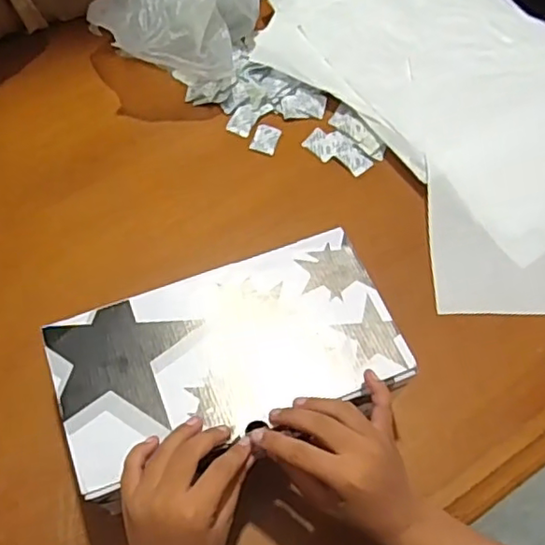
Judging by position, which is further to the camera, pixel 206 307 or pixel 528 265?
pixel 528 265

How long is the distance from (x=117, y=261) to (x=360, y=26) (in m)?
0.425

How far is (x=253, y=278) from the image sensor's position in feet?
1.735

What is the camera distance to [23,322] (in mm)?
602

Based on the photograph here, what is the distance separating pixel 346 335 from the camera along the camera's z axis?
1.644ft

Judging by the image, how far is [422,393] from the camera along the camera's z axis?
59.8cm

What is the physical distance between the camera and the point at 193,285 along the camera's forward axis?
0.525m

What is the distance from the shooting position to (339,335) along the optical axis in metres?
0.501

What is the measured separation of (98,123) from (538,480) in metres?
1.111

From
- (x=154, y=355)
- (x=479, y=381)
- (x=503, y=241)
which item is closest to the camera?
(x=154, y=355)

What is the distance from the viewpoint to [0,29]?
0.732m

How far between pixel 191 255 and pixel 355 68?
1.001ft

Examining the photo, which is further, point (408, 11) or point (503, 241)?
point (408, 11)

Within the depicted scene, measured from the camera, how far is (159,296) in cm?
51.6

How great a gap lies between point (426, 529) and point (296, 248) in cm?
24.6

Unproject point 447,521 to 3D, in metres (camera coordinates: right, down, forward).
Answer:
(0.123, 0.177, 0.436)

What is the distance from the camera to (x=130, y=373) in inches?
19.00

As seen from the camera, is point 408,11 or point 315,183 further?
point 408,11

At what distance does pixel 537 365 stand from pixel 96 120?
0.557m

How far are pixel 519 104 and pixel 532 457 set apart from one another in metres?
0.399

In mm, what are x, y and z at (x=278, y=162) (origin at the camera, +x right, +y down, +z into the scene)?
(5, -128, 712)

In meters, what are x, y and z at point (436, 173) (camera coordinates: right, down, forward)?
(0.177, -0.108, 0.679)

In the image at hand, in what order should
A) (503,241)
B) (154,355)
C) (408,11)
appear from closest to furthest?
(154,355), (503,241), (408,11)
